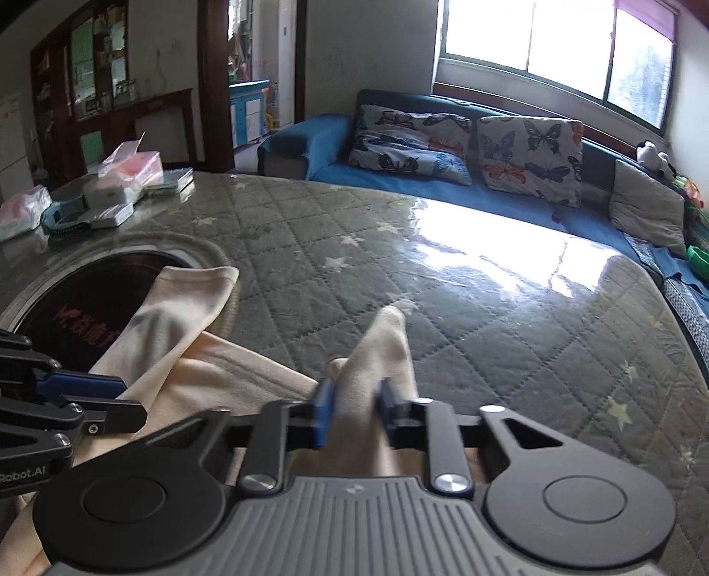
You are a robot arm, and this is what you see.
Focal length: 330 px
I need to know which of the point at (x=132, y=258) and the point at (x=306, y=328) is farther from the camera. The point at (x=132, y=258).
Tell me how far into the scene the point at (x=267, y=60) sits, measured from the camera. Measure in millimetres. Approximately 3216 mm.
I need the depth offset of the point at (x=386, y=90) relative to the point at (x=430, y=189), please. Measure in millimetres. Approximately 306 mm.
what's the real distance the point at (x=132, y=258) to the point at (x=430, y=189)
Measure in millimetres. Approximately 1252 mm.
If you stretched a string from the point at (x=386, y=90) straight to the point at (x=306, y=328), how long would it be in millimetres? Approximately 1912 mm.
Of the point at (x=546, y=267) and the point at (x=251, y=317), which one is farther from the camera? The point at (x=546, y=267).
